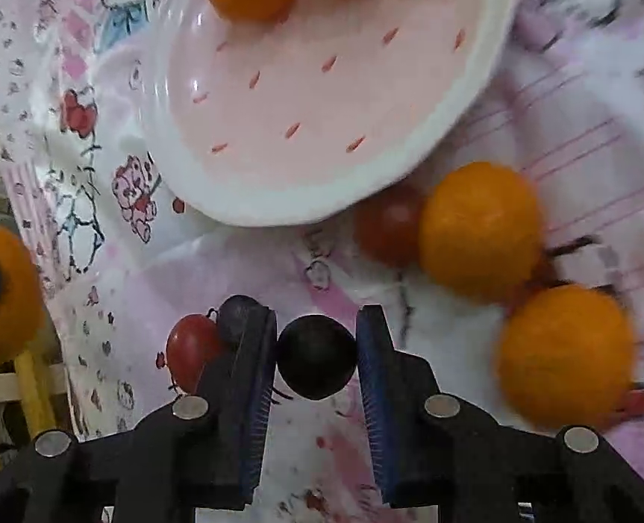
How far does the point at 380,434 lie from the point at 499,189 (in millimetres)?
79

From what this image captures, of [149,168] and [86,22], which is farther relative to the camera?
[86,22]

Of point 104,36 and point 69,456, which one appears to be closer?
point 69,456

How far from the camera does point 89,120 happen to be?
27.0 cm

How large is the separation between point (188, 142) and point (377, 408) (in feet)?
0.572

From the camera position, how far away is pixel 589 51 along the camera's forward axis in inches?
4.72

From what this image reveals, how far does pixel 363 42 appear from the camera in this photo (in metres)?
0.182

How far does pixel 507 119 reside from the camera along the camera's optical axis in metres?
0.143

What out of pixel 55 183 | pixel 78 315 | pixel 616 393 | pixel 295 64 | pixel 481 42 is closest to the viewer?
pixel 616 393

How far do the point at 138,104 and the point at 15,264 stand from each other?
0.138 m

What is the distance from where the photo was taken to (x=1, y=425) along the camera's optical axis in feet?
4.281

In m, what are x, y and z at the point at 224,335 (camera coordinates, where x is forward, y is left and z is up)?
(0.202, 0.044, -0.034)

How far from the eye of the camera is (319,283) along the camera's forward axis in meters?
0.194

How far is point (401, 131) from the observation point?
0.521 feet

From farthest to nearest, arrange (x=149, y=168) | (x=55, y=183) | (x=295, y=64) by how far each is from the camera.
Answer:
(x=55, y=183)
(x=149, y=168)
(x=295, y=64)

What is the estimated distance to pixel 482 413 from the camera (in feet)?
0.258

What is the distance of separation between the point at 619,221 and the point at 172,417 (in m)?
0.134

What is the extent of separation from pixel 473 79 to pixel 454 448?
0.361 ft

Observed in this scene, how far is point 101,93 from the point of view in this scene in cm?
26.8

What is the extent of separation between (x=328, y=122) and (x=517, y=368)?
12.5 cm

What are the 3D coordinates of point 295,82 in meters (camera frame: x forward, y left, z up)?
(0.201, 0.012, 0.082)

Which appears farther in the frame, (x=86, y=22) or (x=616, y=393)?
(x=86, y=22)

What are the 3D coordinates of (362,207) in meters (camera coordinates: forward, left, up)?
(0.161, -0.014, 0.019)
